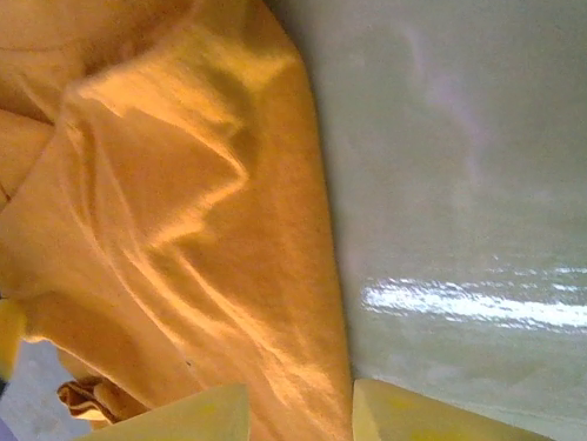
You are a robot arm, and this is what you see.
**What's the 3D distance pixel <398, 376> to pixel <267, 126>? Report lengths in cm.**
9.5 centimeters

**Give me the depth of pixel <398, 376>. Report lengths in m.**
0.155 meters

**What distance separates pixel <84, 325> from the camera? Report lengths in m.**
0.243 meters

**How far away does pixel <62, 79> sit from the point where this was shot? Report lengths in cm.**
17.0 centimeters

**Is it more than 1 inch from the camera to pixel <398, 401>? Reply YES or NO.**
YES

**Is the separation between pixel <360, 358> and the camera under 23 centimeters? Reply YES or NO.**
YES

